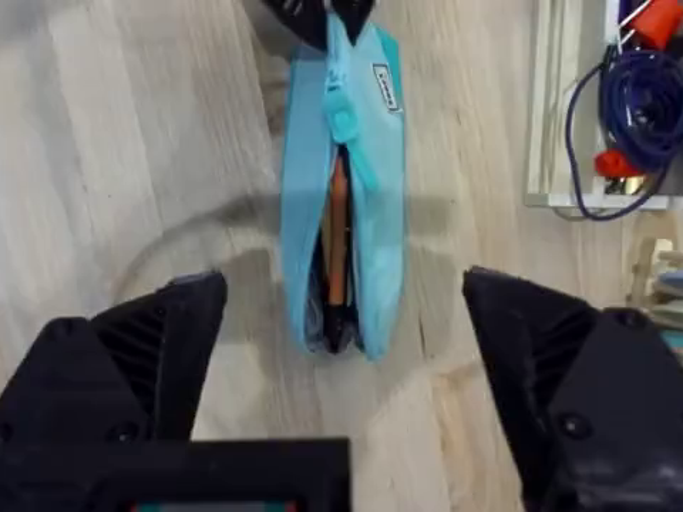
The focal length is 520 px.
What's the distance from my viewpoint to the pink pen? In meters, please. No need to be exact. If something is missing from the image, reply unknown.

unknown

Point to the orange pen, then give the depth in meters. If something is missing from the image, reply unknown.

x=336, y=233, 0.33 m

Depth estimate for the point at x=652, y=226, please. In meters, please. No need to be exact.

The point at x=652, y=226 has a depth from the camera of 0.43 m.

